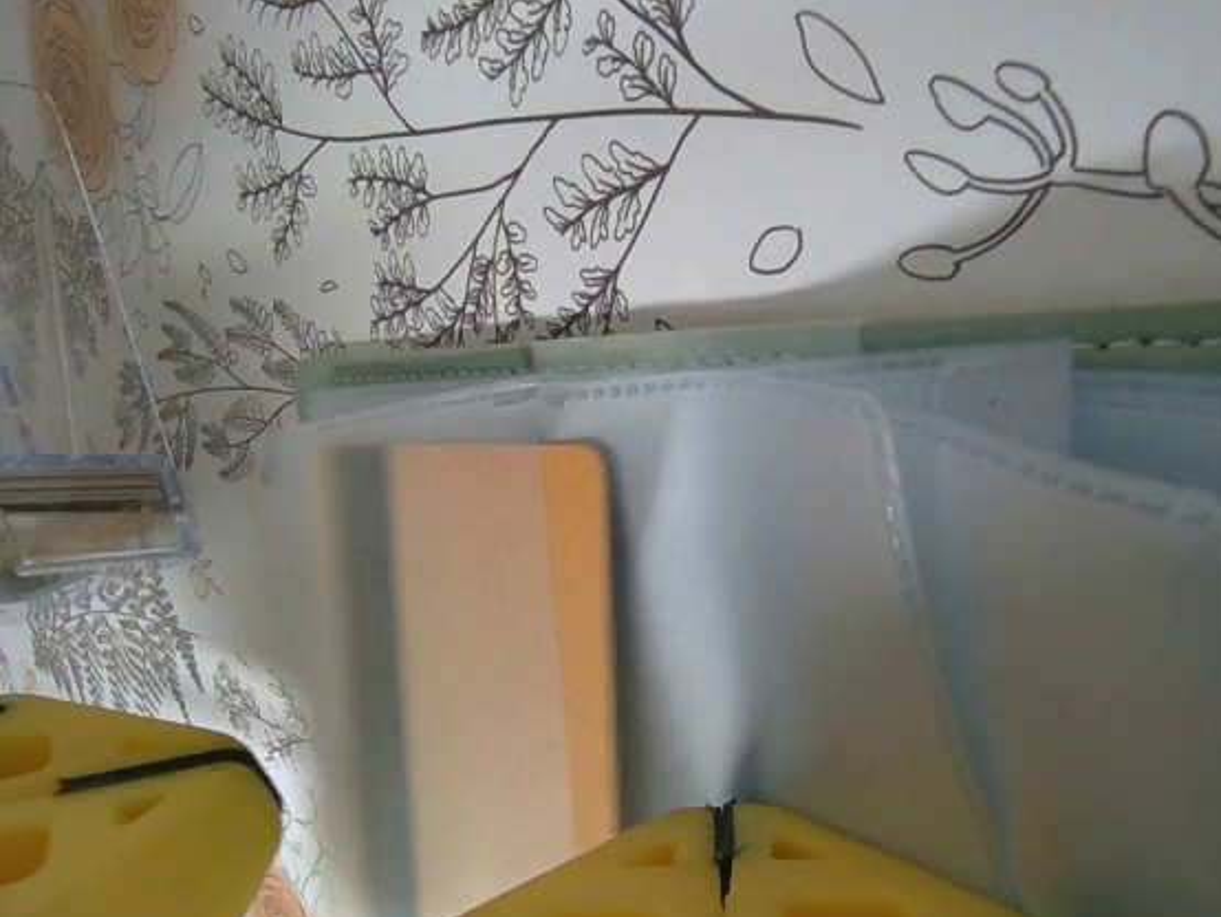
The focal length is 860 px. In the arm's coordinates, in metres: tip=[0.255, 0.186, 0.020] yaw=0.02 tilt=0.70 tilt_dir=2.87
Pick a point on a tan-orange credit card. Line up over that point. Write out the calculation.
Tan-orange credit card: pixel (496, 530)
Going straight down, the gripper lands at: (775, 810)
Offset right in the image ≈ -0.034 m
Offset up in the image ≈ 0.032 m
Image right, in the arm's axes = (cos(yaw), sin(yaw)) = (cos(0.02), sin(0.02)) = (1.000, 0.020)
Image up, in the arm's axes = (-sin(yaw), cos(yaw)) = (-0.020, 1.000)
Move = offset right × image right + offset up × image up = -0.034 × (1.000, 0.020) + 0.032 × (-0.020, 1.000) = (-0.035, 0.031) m
Goal = tip + move = (0.255, 0.186) + (-0.035, 0.031) = (0.220, 0.217) m
Length of the move = √((-0.035)² + 0.031²) = 0.047 m
Lined up before the move (within 0.02 m)? 0.047 ≥ 0.02, so no
